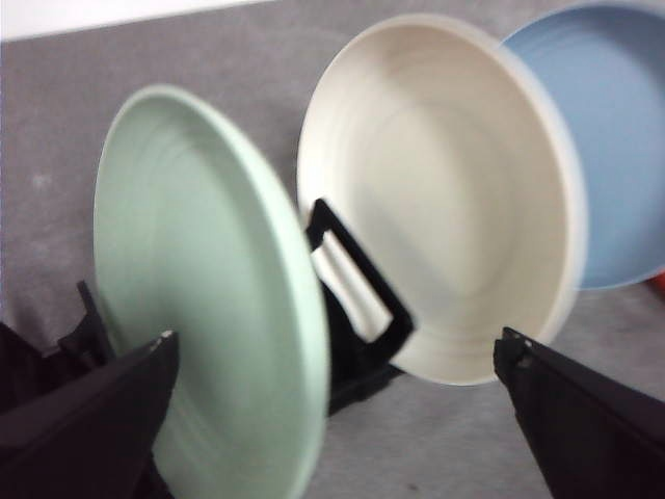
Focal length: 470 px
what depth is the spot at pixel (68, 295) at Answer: ~339 mm
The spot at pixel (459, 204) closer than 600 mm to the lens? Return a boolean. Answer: true
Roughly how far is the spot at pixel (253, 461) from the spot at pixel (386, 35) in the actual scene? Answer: ~223 mm
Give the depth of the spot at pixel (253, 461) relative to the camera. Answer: ~209 mm
